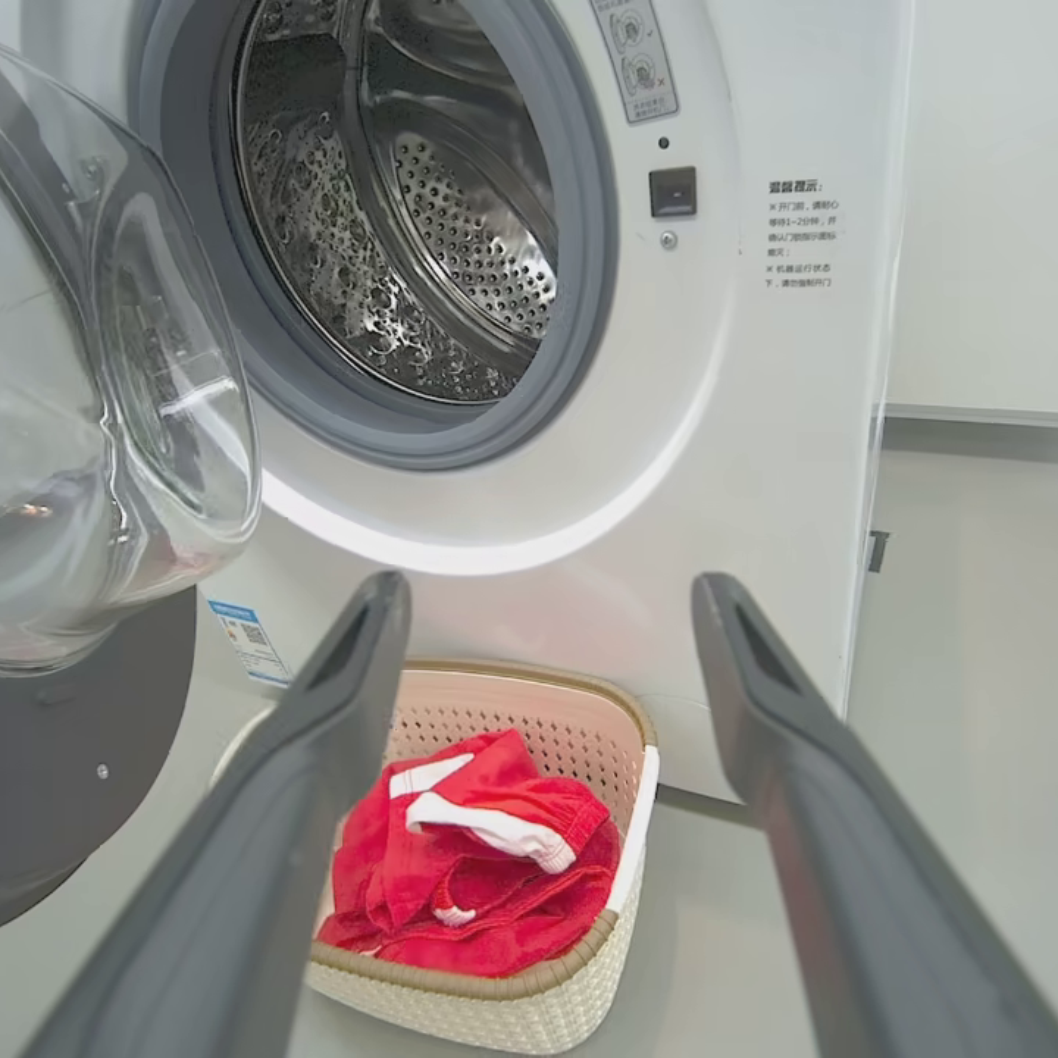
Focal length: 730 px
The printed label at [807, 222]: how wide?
30 millimetres
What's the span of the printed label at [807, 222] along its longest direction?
43 millimetres
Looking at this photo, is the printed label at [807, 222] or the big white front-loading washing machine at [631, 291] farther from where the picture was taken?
The big white front-loading washing machine
